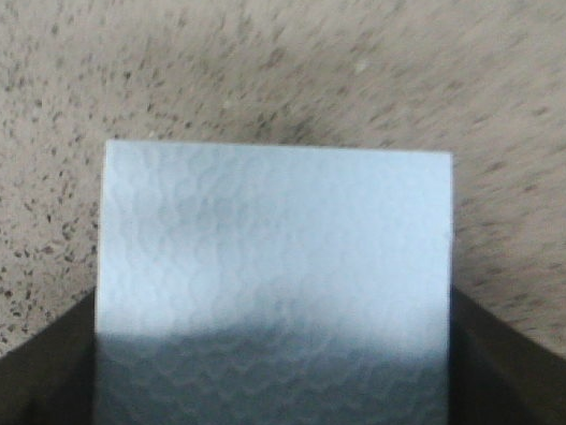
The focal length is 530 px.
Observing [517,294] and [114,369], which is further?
[517,294]

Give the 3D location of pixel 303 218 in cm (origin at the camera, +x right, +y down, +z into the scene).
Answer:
(0.3, 0.1, 9.0)

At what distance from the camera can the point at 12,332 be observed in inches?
6.76

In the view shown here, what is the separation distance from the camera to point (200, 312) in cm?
8.9

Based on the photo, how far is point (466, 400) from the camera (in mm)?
87

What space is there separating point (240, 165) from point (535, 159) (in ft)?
0.435

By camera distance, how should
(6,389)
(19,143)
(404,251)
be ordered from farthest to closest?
(19,143) → (404,251) → (6,389)

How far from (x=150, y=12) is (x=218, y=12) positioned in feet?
0.079

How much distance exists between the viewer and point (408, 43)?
0.608 feet

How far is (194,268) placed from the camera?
8.9 centimetres

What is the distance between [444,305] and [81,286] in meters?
0.125

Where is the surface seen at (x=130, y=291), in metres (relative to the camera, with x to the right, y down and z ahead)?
(-0.025, 0.013, 0.089)

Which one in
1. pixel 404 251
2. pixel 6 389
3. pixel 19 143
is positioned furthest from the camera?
pixel 19 143

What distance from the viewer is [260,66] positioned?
18.3cm

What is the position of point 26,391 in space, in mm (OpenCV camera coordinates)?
(-34, 24, 71)

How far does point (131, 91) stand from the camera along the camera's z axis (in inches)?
7.12

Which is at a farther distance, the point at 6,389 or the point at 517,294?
the point at 517,294

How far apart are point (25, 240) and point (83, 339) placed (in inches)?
4.09

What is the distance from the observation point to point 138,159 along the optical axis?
90 mm

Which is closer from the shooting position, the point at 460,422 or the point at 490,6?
the point at 460,422

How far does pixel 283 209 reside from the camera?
3.53 inches

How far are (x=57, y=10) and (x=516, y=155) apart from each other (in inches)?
6.61

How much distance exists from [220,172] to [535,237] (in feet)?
0.435
